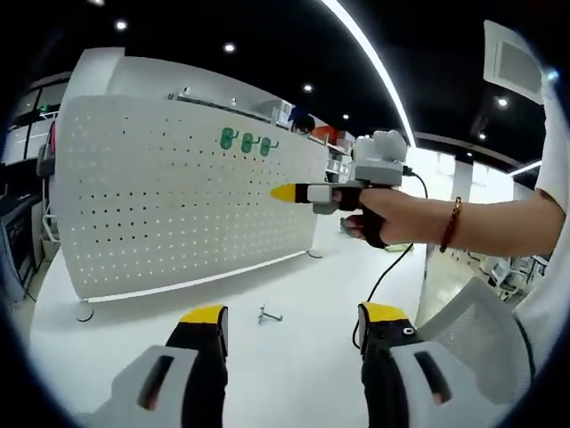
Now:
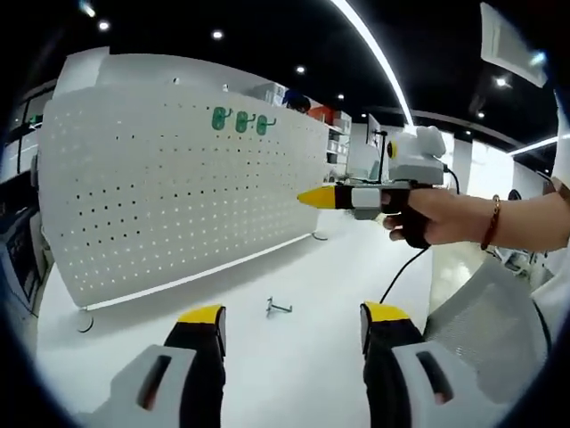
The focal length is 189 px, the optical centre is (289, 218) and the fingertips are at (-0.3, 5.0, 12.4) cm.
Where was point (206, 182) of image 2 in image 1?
[211, 196]
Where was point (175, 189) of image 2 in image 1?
[183, 200]
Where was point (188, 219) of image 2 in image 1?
[192, 229]
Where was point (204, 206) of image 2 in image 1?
[208, 218]
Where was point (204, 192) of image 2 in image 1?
[209, 205]
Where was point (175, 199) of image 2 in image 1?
[182, 209]
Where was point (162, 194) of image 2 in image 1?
[170, 203]
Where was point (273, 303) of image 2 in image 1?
[264, 311]
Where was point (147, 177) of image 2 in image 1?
[157, 187]
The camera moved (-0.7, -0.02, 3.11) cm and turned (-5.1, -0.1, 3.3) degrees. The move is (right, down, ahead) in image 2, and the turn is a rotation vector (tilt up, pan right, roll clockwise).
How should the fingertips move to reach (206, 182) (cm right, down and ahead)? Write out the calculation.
In image 1: (211, 196)
Lens distortion: small
Corrected for the turn = (211, 196) rotated by (5.1, 0.1, -3.3) degrees = (209, 183)
Disparity in x = 209 - 206 = 3 px, too small to triangulate
Depth ≈ 31.4 cm
Right of the camera ≈ -15.2 cm
Down from the camera ≈ -6.5 cm
Offset = (right, down, depth) - fingertips = (-15.2, -6.5, 31.4) - (-0.3, 5.0, 12.4) = (-14.9, -11.5, 19.0) cm
Would closing now pinch that exact spot? no
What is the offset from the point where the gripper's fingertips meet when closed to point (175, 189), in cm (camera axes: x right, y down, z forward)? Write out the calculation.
In image 1: (183, 200)
Lens distortion: too large to triangulate
Depth ≈ 27.4 cm
Right of the camera ≈ -19.2 cm
Down from the camera ≈ -4.9 cm
Offset = (right, down, depth) - fingertips = (-19.2, -4.9, 27.4) - (-0.3, 5.0, 12.4) = (-18.9, -9.9, 15.0) cm
Would closing now pinch that exact spot? no
